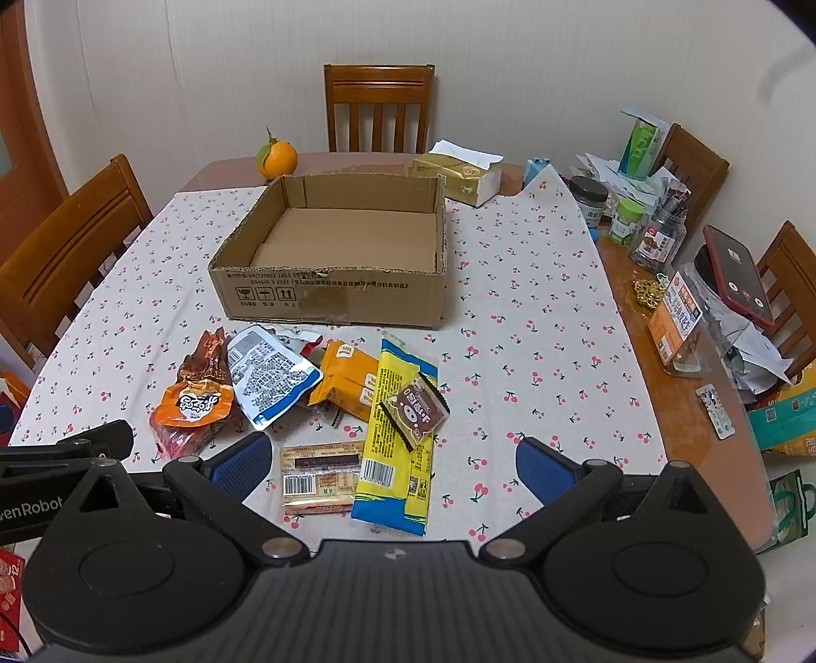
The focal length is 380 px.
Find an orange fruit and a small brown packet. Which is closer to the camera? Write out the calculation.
Orange fruit: at (277, 157), depth ~ 61.1 cm
Small brown packet: at (418, 408), depth ~ 31.7 cm
Depths: 31.7 < 61.1
Closer: small brown packet
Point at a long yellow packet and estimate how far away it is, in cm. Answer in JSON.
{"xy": [398, 444], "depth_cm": 29.5}
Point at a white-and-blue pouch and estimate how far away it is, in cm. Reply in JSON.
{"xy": [268, 375], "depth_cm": 32.1}
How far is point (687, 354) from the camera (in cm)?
34.7
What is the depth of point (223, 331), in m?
0.370
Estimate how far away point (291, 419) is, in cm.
33.6
